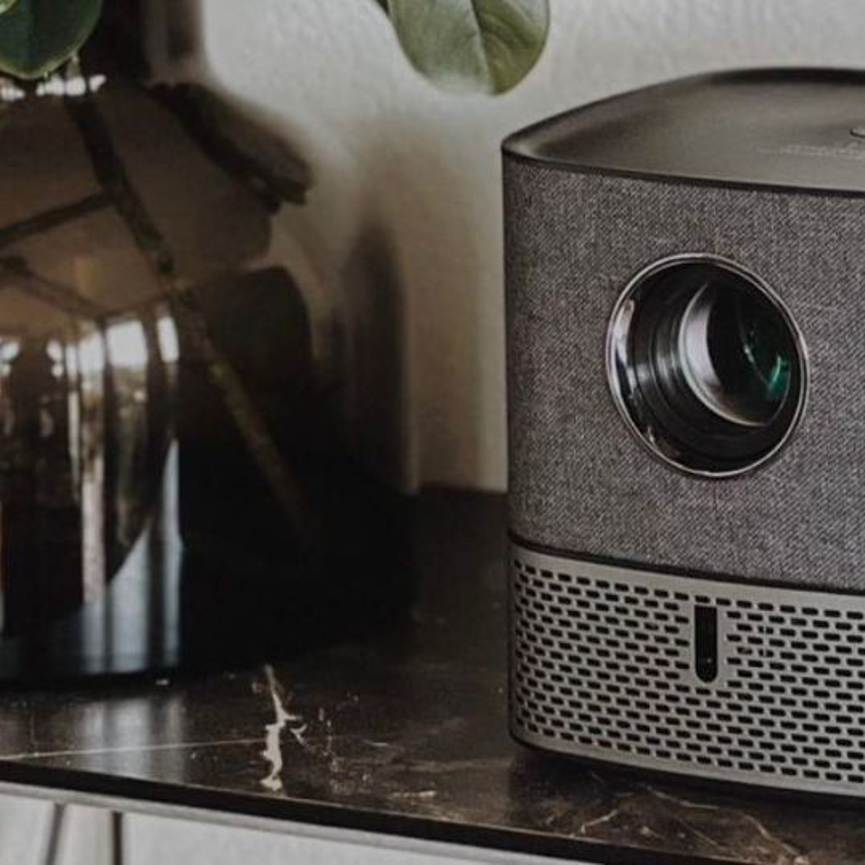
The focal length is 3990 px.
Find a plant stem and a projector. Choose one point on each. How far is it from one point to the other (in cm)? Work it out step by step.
Plant stem: at (190, 314), depth ~ 111.2 cm
Projector: at (849, 430), depth ~ 97.8 cm
Gap across the image ~ 18.6 cm
Depth gap = 111.2 - 97.8 = 13.4 cm
Straight-line distance = sqrt(gap across the image**2 + depth gap**2) = sqrt(18.6**2 + 13.4**2) = 22.9 cm
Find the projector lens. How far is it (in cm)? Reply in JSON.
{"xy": [705, 364], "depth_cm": 102.3}
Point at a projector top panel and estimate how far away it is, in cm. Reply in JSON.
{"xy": [849, 134], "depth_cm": 102.9}
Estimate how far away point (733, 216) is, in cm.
97.8
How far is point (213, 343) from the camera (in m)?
1.117
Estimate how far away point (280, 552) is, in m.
1.140
